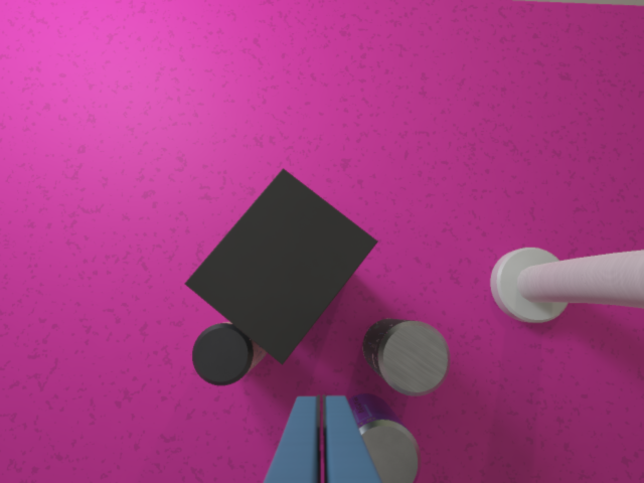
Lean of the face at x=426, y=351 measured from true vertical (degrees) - 90°
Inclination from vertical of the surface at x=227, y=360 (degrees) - 90°
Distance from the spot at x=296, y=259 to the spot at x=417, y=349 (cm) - 15cm
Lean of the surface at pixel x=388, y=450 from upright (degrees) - 90°
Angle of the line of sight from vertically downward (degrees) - 10°
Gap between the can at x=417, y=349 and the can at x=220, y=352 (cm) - 11cm
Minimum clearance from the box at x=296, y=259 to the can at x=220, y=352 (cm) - 1cm
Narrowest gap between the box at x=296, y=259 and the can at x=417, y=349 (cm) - 6cm
